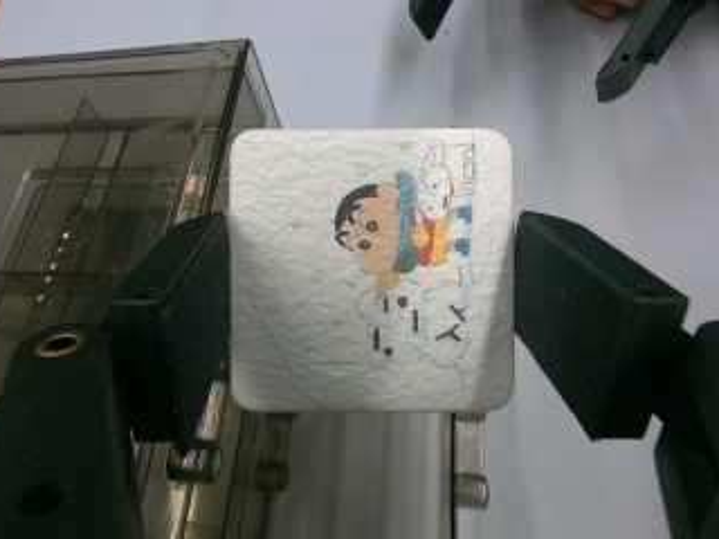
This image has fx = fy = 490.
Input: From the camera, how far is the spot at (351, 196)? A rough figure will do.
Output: 10 centimeters from the camera.
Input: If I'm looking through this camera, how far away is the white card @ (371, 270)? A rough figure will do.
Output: 10 centimeters, roughly.
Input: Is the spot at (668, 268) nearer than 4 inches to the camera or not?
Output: no
